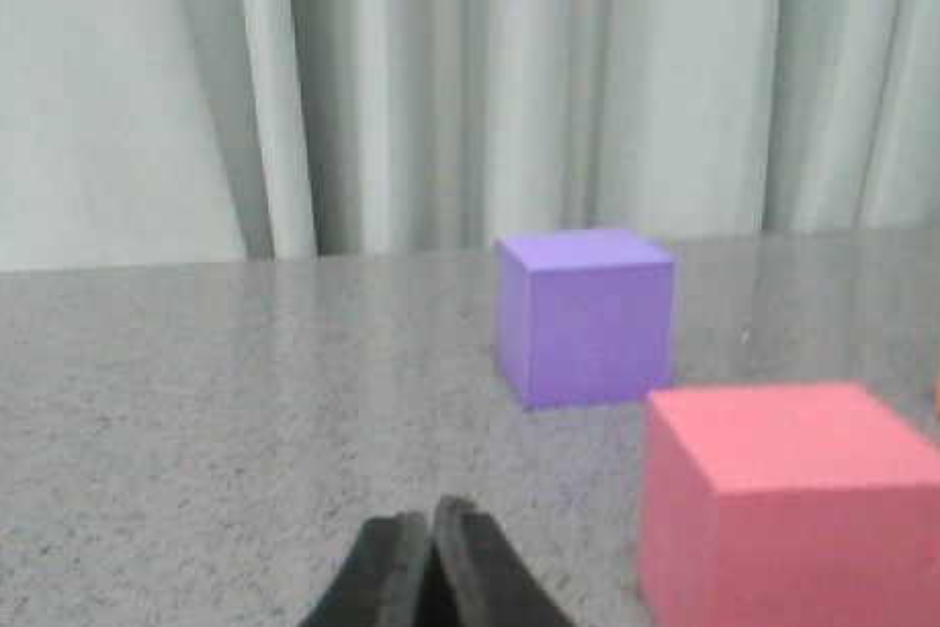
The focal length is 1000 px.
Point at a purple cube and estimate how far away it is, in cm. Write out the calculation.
Location: (584, 296)
Endpoints: (498, 317), (670, 317)
Apparent size = 670 - 498 = 172 px
True size ≈ 7.5 cm
Distance from the camera = focal length × true size / apparent size = 1000 × 7.5 / 172 = 43.6 cm
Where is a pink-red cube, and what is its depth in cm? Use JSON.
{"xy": [803, 525], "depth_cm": 22.8}
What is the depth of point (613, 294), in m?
0.402
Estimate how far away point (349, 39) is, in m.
0.638
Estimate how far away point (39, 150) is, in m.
0.615
